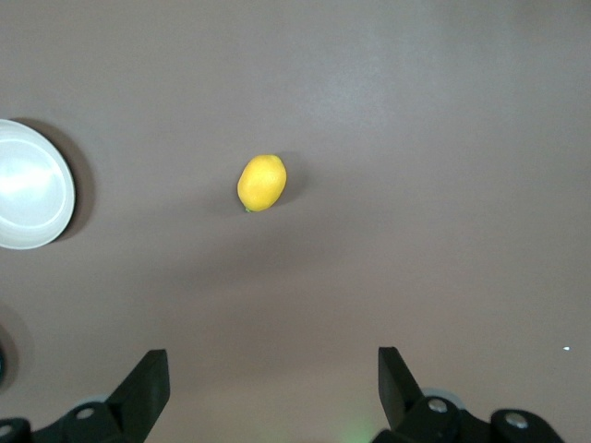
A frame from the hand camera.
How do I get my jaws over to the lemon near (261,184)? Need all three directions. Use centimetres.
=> 3.5 to the left, then 7.5 up, then 33.9 forward
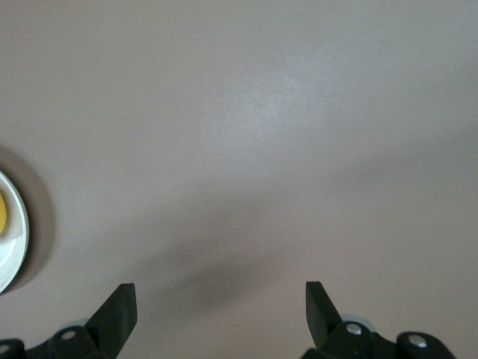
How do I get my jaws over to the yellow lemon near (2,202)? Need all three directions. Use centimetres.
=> 26.9 to the left, then 1.4 up, then 18.0 forward
